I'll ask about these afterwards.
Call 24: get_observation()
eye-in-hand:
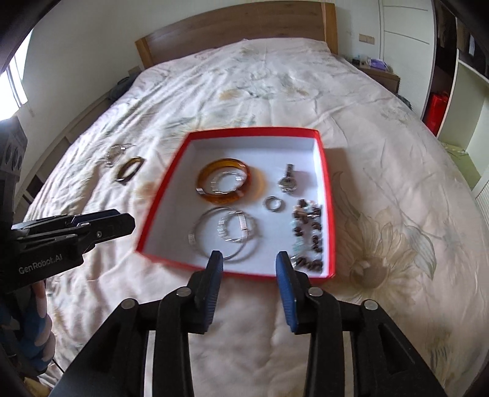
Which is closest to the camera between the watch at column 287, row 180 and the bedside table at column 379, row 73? watch
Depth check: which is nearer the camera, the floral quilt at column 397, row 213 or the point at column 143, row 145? floral quilt at column 397, row 213
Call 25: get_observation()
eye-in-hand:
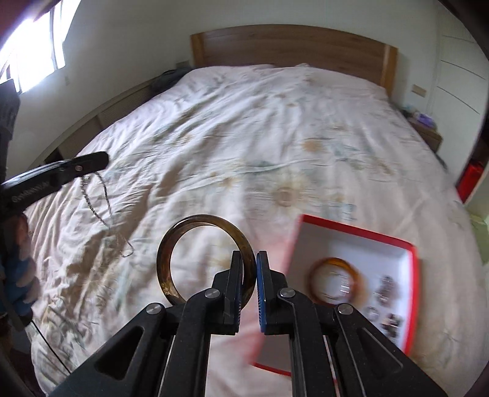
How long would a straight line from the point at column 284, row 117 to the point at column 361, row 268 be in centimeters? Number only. 52.2
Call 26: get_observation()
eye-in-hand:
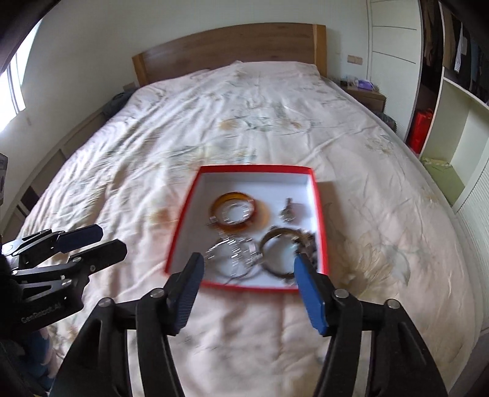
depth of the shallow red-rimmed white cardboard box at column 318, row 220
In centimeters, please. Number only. 25.7
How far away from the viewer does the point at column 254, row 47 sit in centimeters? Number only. 121.2
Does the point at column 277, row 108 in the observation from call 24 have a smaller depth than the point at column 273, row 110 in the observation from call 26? yes
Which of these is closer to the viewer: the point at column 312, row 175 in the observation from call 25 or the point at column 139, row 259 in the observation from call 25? point at column 139, row 259 in the observation from call 25
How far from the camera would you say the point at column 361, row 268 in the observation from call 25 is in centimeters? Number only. 23.4
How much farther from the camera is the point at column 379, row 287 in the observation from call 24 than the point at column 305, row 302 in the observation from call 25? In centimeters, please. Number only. 7.5
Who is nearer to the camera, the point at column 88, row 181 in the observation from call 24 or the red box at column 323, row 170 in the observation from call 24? red box at column 323, row 170 in the observation from call 24
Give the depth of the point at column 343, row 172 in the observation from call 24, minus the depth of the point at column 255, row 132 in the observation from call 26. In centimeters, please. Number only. -25.0
